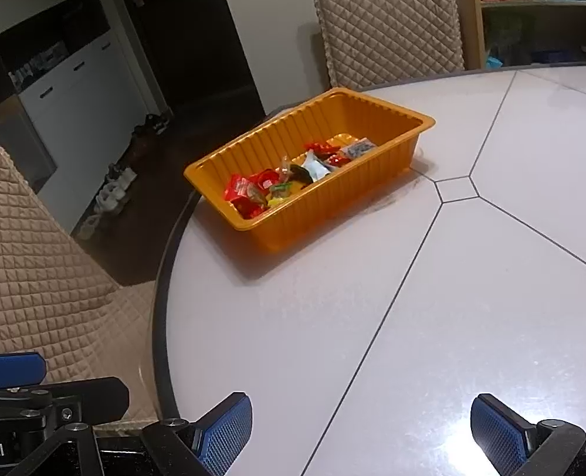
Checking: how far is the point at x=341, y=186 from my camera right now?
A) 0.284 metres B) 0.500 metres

B)

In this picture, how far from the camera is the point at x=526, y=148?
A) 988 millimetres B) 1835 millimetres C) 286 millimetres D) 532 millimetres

D)

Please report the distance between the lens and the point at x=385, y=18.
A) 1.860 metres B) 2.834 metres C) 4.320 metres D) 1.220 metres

D)

